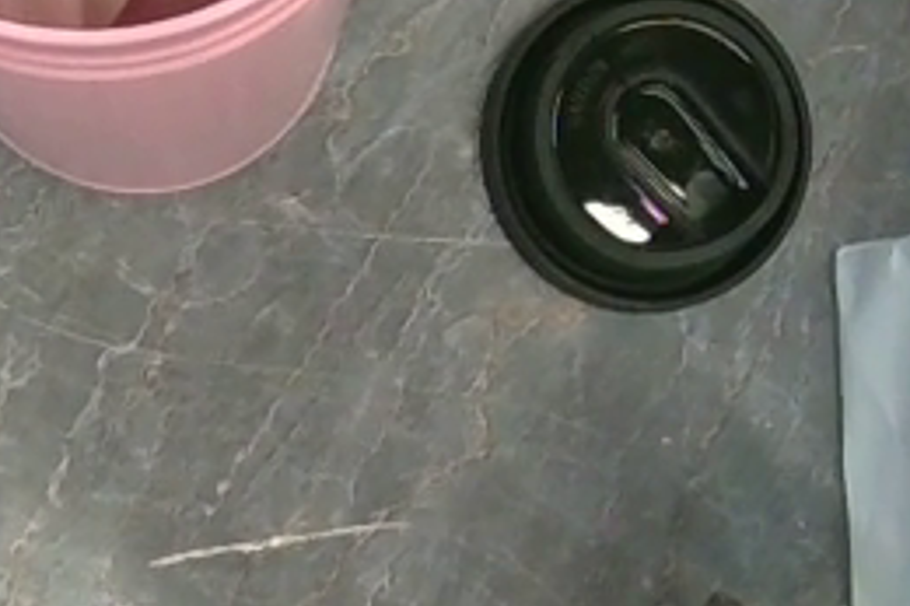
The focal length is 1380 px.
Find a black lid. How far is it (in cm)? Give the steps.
Location: (649, 110)
Endpoints: (484, 143), (810, 143)
Apparent size = 810 - 484 = 326 px
True size ≈ 8.5 cm
Depth = focal length · true size / apparent size = 1380 · 8.5 / 326 = 36.0 cm
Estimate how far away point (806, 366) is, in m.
0.383
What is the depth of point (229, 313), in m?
0.367
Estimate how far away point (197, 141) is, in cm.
30.7
